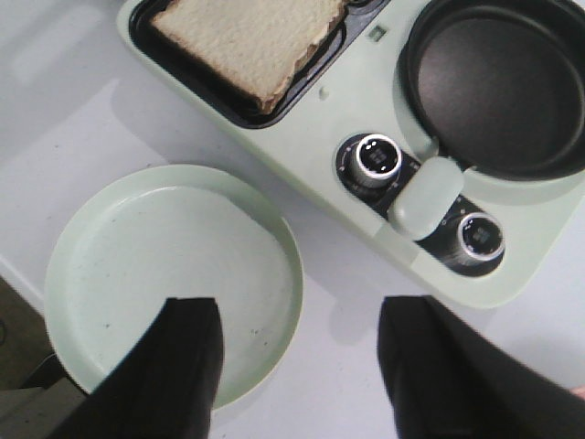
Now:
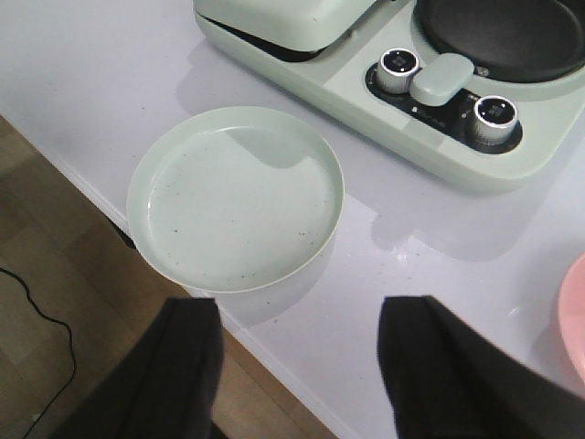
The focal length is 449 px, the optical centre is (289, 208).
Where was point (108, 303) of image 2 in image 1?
hidden
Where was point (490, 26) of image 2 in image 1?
[485, 86]
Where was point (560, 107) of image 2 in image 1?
[547, 215]
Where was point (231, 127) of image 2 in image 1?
[171, 187]
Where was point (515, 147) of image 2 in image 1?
[493, 270]
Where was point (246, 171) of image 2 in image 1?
[190, 246]
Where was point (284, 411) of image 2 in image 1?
hidden
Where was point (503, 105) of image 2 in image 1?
[490, 228]
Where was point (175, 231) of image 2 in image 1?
[107, 328]
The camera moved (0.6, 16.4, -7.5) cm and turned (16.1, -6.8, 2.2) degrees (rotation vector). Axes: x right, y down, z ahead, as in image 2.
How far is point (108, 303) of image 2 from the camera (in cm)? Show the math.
Match in image 1: hidden, so can't triangulate
Depth ~ 120.4 cm
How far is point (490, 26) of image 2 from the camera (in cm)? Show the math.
Match in image 1: (485, 86)
Lens distortion: small
Corrected for the turn = (485, 86) rotated by (-16.1, 6.8, -2.2) degrees = (541, 203)
Disparity in y = 203 - 26 = 177 px
Pixels from centre = 203 - 208 = -5 px
Depth = (focal length * move down - pixels from centre * move ahead) / disparity = (449 * 16.4 - (-5) * (-7.5)) / 177 = (7363.6 - 37.5) / 177 = 7326.1 / 177 = 41.4 cm
